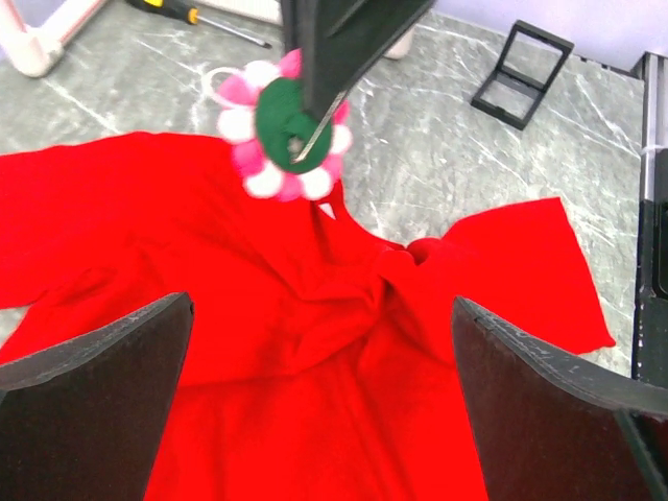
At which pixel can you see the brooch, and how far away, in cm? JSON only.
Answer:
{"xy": [285, 130], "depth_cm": 19.7}

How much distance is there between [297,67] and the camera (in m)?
0.20

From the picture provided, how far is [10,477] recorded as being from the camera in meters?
0.07

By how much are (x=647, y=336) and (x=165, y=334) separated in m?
0.43

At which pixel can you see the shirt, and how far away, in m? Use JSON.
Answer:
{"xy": [319, 309], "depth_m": 0.370}

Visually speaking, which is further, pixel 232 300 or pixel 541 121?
pixel 541 121

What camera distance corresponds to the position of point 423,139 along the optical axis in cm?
49.5

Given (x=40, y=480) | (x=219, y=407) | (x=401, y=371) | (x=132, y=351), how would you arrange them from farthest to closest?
(x=401, y=371) > (x=219, y=407) > (x=132, y=351) > (x=40, y=480)

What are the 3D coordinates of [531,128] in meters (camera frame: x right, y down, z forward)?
(0.230, -0.141, 0.520)

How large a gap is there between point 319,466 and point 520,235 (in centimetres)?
28.0

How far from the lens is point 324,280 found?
15.48 inches

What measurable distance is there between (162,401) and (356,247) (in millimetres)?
298

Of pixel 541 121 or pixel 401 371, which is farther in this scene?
pixel 541 121

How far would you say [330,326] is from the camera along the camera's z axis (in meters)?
0.34

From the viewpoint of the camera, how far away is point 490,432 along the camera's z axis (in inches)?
4.28

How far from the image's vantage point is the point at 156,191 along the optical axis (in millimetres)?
419

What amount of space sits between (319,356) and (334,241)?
109 mm

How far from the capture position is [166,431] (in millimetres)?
322

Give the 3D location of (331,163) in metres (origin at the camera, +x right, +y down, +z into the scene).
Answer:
(-0.001, -0.042, 0.218)
